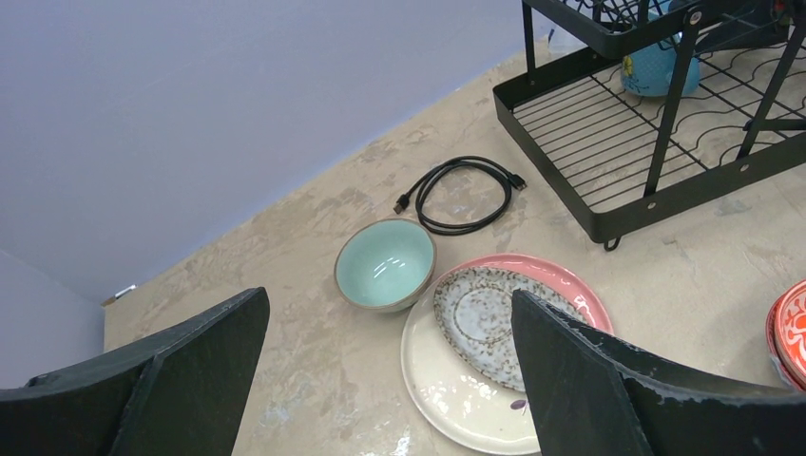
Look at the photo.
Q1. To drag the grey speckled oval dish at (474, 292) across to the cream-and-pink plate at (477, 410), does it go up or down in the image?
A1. down

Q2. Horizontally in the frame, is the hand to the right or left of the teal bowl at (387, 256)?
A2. right

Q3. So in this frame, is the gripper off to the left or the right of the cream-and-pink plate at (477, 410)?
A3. left

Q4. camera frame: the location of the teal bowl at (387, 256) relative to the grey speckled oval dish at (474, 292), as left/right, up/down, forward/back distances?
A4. 9.8 cm left; 3.7 cm up; 4.3 cm forward

